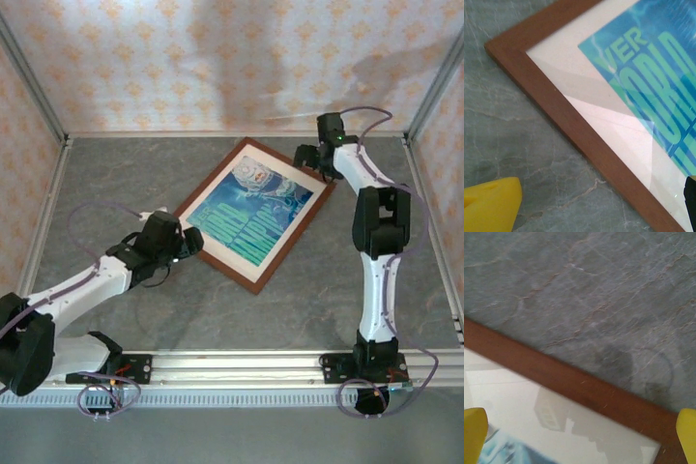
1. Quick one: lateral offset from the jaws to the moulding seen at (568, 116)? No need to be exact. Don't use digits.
left by three centimetres
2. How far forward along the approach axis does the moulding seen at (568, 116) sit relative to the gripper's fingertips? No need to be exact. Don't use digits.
nine centimetres
